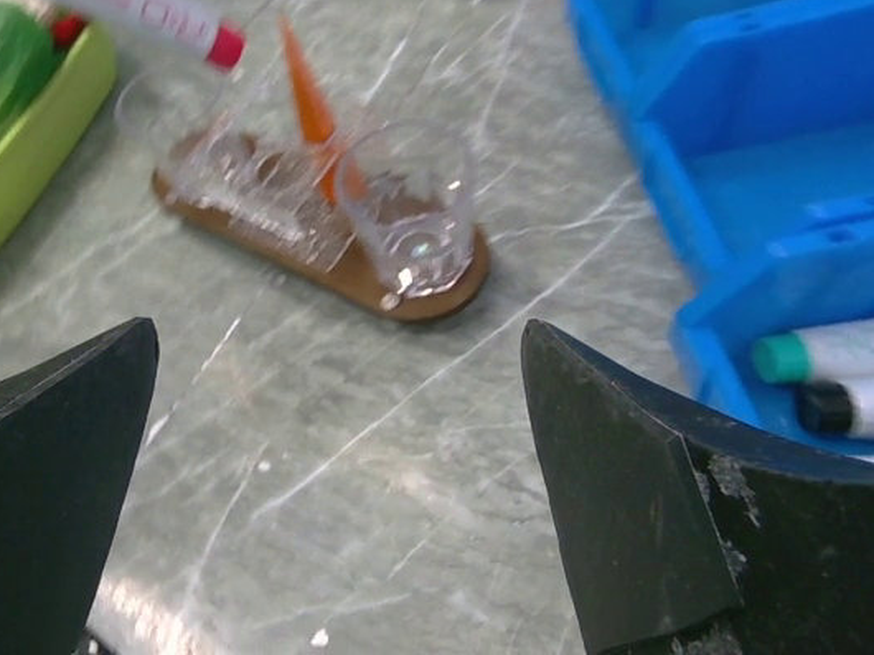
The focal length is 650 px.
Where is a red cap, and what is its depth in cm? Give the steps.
Pixel: (226, 48)
Edges: (220, 66), (235, 28)
Span in the image = sqrt((235 - 220)**2 + (66 - 28)**2) = 41 px
Actual span ~ 2.5 cm
Distance = focal length * actual span / span in the image = 650 * 2.5 / 41 = 39.6 cm
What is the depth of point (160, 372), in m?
0.480
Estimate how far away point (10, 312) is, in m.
0.543
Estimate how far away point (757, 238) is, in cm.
43.5
